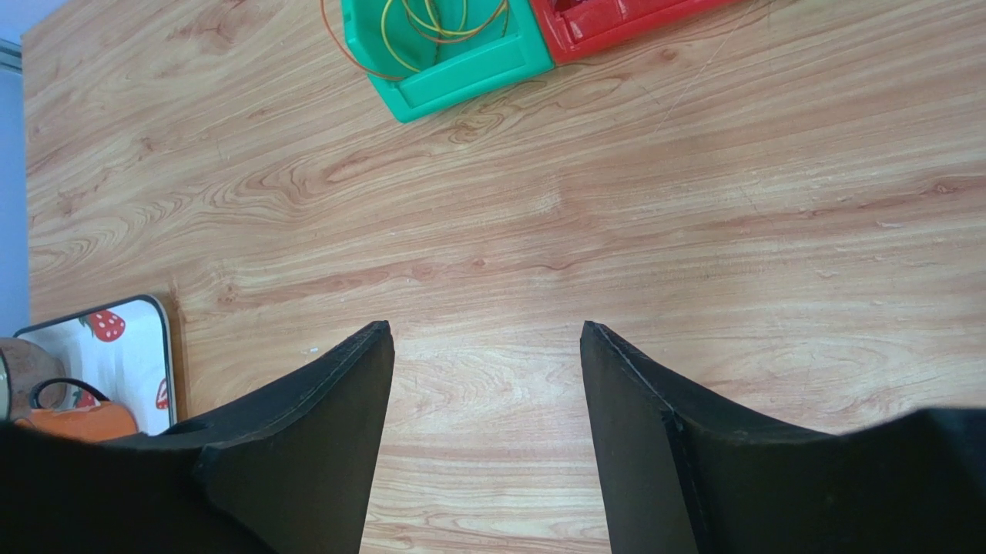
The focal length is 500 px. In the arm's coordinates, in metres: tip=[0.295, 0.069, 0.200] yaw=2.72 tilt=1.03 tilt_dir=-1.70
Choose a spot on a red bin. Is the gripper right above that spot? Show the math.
Red bin: pixel (583, 24)
Spot straight below the gripper: (618, 322)
Error right in the picture ≈ -0.004 m
Error up in the picture ≈ 0.176 m
Picture right, in the arm's axes = (cos(yaw), sin(yaw)) = (cos(2.72), sin(2.72)) = (-0.912, 0.409)
Picture up, in the arm's axes = (-sin(yaw), cos(yaw)) = (-0.409, -0.912)
Move = error right * picture right + error up * picture up = -0.004 * (-0.912, 0.409) + 0.176 * (-0.409, -0.912) = (-0.068, -0.162) m
Goal = tip + move = (0.295, 0.069) + (-0.068, -0.162) = (0.227, -0.093) m
Distance to move = sqrt((-0.068)^2 + (-0.162)^2) = 0.176 m
Lined up (within 0.02 m)? 0.176 >= 0.02, so no
